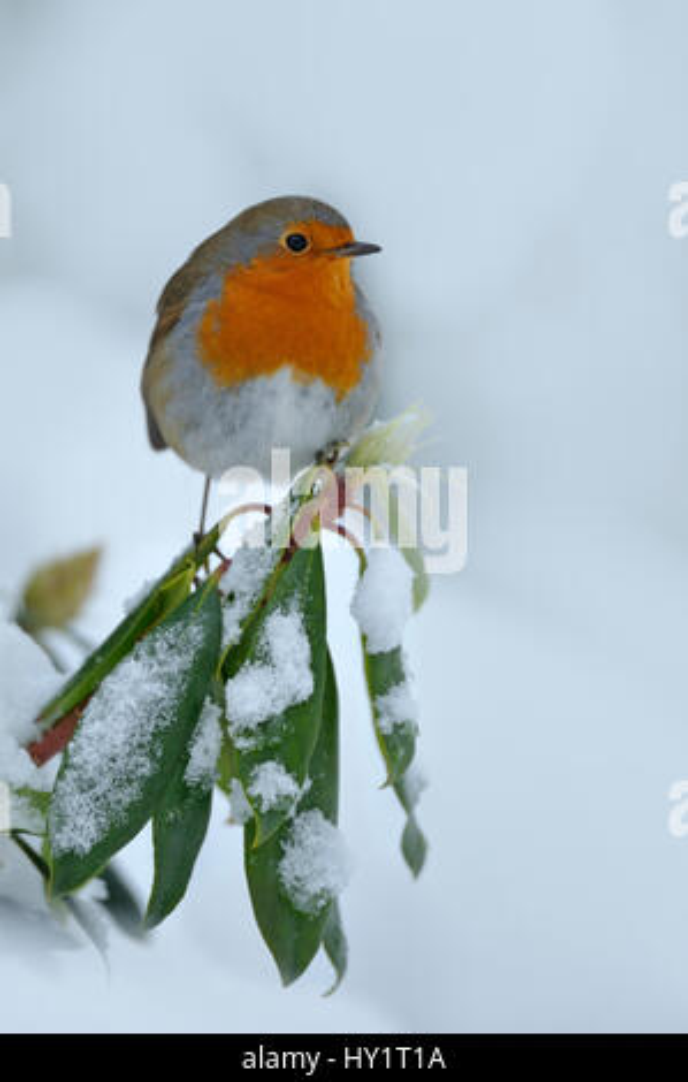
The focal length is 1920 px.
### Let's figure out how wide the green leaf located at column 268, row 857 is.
about 2.5 centimeters

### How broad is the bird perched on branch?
about 7.6 centimeters

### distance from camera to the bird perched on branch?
about 61.2 centimeters

